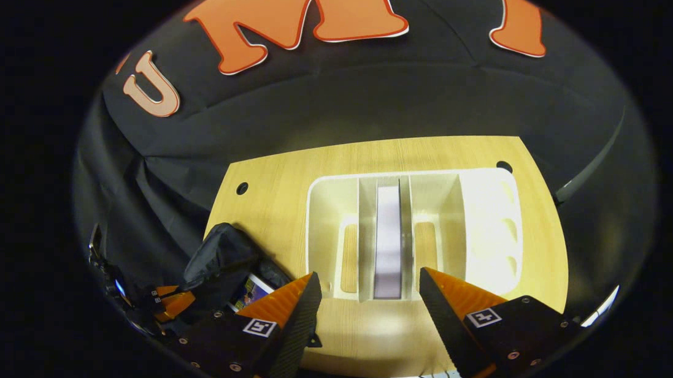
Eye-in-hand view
<question>At what distance from the camera does point (x=315, y=274) appear?</question>
<answer>146 mm</answer>
<question>I want to know how far point (x=315, y=241) is from point (x=240, y=249).</question>
<answer>237 mm</answer>
<question>For this image, determine the depth of point (x=342, y=154).</question>
<answer>588 mm</answer>
<question>camera to point (x=315, y=241) distance pls</question>
<answer>323 mm</answer>
<question>Point (x=353, y=309) or point (x=442, y=125): which one is nearer the camera?</question>
<answer>point (x=353, y=309)</answer>
<question>Depth of point (x=403, y=187) from the viewer?</question>
<answer>301 mm</answer>
